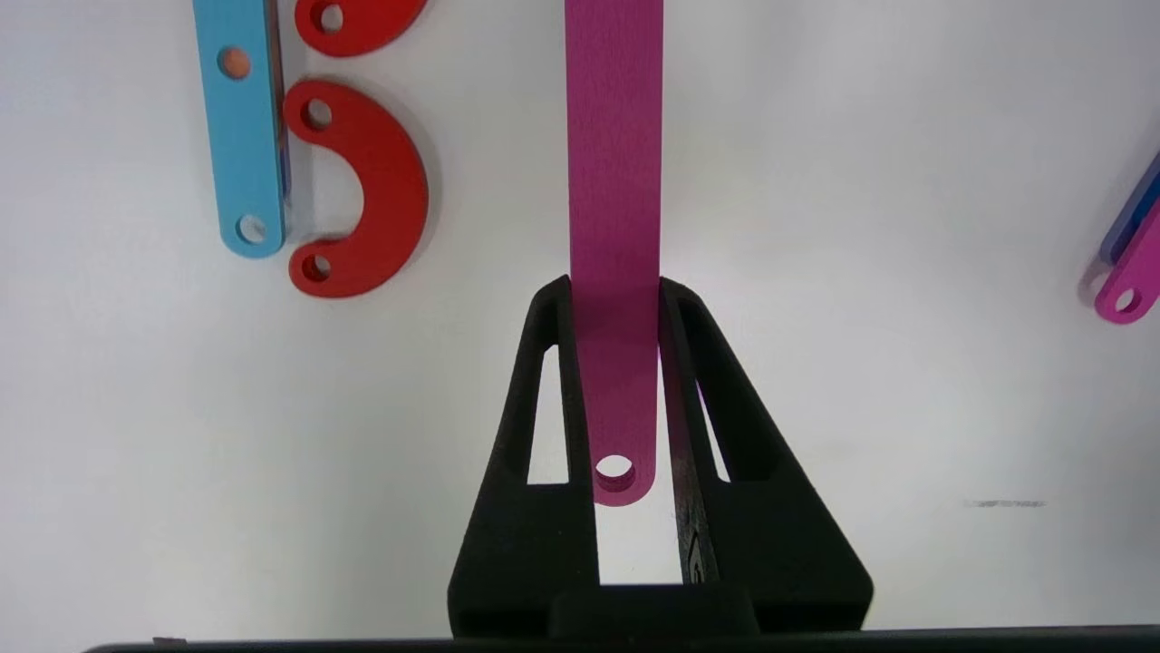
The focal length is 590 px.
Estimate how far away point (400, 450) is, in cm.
23.5
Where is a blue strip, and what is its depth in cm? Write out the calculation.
Location: (237, 128)
Edges: (207, 131), (280, 123)
Apparent size = √((280 − 207)² + (131 − 123)²) = 73 px
Actual size ≈ 2.2 cm
Depth = focal length × actual size ÷ apparent size = 590 × 2.2 ÷ 73 = 17.8 cm
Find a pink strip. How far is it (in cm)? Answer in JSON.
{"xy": [613, 181], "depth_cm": 11.3}
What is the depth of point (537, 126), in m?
0.196
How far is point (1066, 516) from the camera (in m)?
0.262
